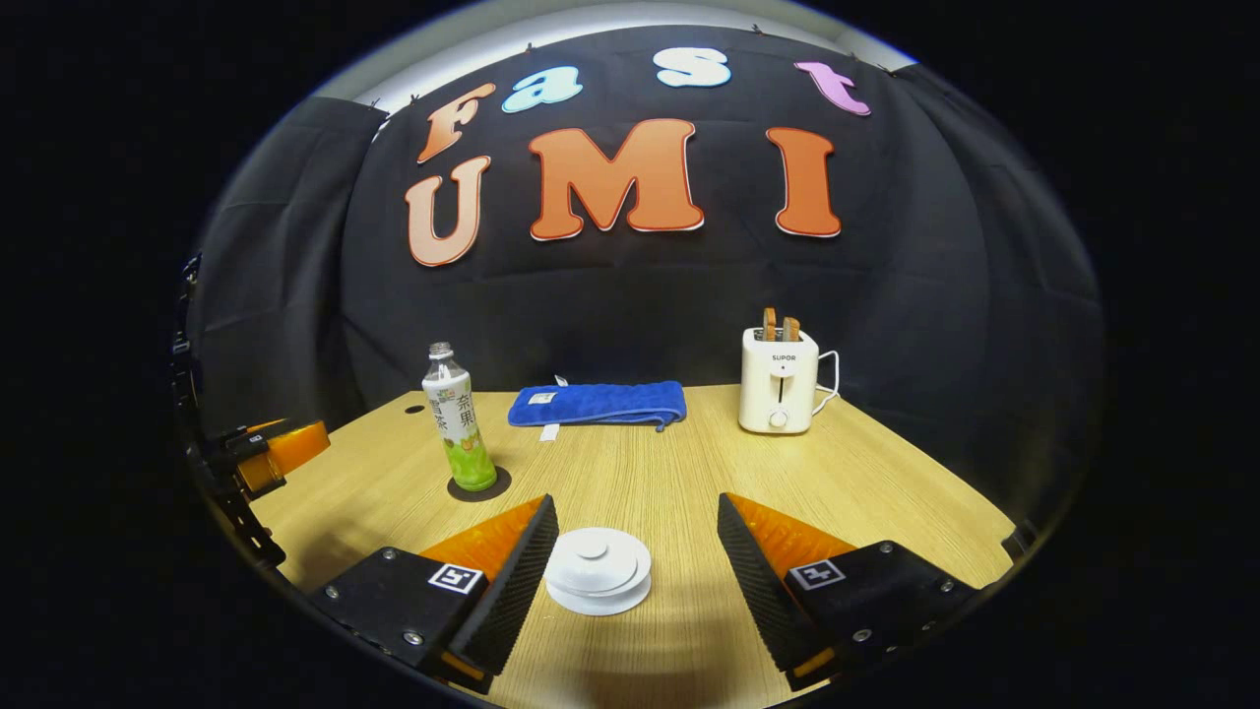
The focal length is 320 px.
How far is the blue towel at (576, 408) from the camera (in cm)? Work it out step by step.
True size ≈ 35.7 cm
Opposite edges: (509, 411), (684, 405)
Size in the image = √((684 − 509)² + (411 − 405)²) = 175 px
Distance from the camera = focal length × true size / size in the image = 320 × 35.7 / 175 = 65.3 cm
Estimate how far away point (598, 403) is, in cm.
61.7
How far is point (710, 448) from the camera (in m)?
0.48
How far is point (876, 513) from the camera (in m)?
0.24
